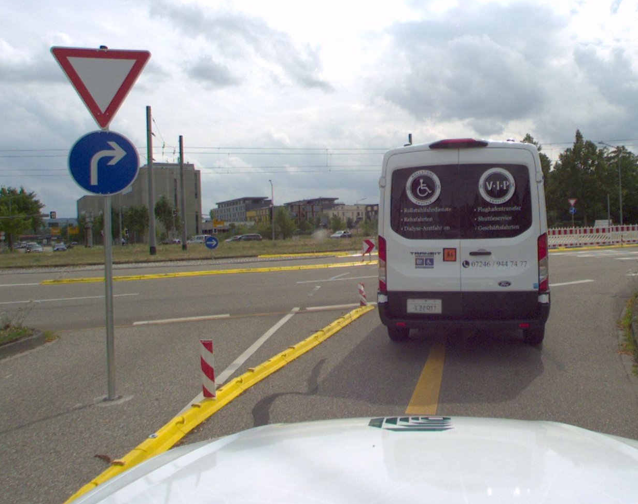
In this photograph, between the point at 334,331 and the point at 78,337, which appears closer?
the point at 334,331

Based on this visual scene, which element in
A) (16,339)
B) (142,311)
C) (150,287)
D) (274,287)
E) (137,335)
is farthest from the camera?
(150,287)

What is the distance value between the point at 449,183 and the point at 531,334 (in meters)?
1.90

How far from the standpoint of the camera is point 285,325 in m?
8.14

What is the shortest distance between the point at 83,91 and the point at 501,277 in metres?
4.46

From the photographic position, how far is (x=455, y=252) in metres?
5.35

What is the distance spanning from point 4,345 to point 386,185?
5.32m

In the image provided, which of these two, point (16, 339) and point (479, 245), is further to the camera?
point (16, 339)

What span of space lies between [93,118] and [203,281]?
10720 millimetres

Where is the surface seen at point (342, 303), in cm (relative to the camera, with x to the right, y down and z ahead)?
(56, 100, 1029)

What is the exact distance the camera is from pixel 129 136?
5.36 m

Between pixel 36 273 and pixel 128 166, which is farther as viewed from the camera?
pixel 36 273

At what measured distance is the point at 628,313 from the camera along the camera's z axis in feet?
23.3

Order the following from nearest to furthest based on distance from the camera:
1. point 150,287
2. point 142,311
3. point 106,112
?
point 106,112, point 142,311, point 150,287

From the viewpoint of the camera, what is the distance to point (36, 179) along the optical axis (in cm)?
487

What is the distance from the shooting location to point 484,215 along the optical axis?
17.3 feet

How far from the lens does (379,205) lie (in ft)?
18.7

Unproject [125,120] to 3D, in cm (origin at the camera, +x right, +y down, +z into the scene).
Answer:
(-186, -131, 537)

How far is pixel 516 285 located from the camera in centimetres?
515

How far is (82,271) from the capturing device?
21391mm

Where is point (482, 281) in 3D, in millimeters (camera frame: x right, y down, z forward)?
(1799, 322, 5242)

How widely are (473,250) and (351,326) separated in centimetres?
303

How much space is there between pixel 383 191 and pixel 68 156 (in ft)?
10.0
